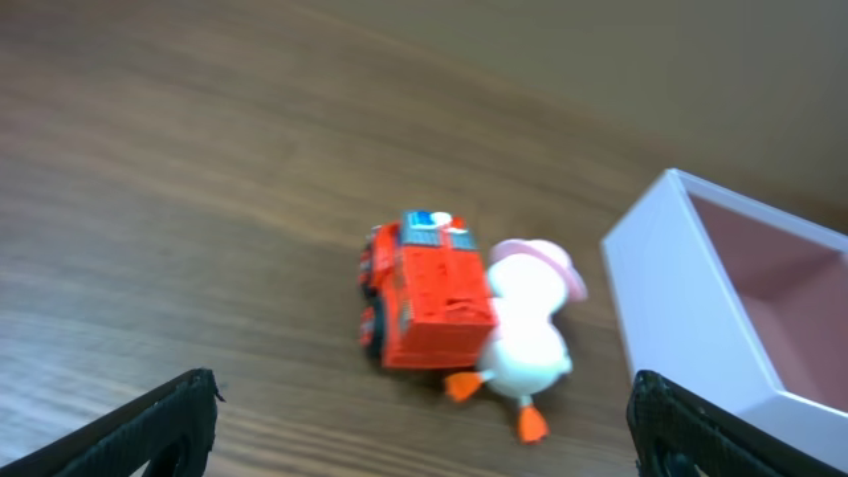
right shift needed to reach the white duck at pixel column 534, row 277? yes
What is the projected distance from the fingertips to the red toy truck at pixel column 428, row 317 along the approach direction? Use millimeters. 92 mm or so.
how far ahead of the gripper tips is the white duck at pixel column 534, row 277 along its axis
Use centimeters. Roughly 16.0 cm.
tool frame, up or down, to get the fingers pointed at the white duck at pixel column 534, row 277 Shift down.
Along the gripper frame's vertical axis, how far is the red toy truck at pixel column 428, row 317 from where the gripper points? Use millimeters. It's 48 mm down.
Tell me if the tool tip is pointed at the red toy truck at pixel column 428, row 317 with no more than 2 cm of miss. no
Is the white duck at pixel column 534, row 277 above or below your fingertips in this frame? The white duck at pixel column 534, row 277 appears above the fingertips in the frame.
